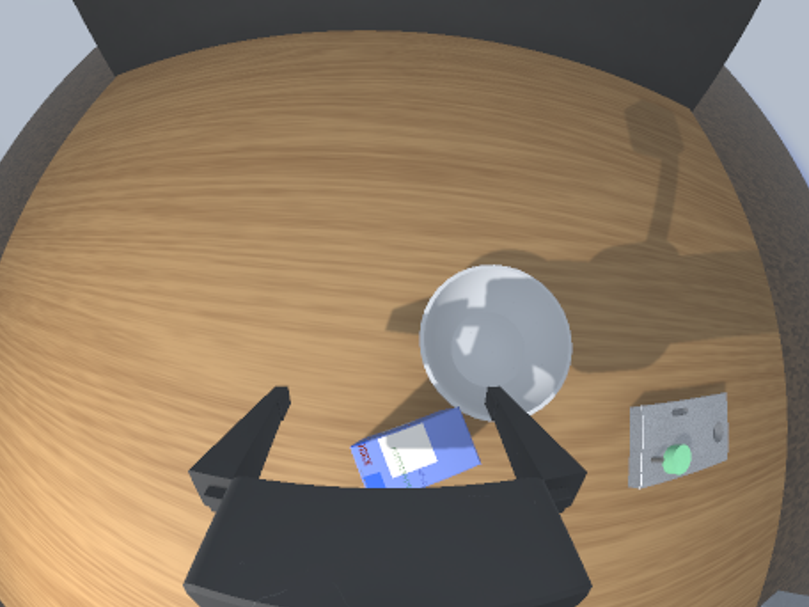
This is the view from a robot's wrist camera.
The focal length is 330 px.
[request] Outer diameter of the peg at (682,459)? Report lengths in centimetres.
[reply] 3 cm.
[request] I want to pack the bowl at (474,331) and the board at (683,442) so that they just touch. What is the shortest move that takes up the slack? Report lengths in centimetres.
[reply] 9 cm.
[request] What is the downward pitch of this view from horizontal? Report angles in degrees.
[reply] 70°.
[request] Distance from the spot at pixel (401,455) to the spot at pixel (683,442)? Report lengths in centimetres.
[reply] 27 cm.
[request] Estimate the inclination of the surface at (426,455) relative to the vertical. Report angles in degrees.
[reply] 90°.
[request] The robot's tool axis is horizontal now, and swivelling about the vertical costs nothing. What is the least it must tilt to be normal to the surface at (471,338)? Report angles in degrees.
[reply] 90°.
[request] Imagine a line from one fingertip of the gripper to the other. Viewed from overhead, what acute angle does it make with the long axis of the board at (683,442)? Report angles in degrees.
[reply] 4°.
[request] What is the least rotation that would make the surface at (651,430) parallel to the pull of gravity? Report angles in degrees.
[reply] 89°.
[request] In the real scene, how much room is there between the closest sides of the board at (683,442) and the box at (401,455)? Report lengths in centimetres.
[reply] 16 cm.
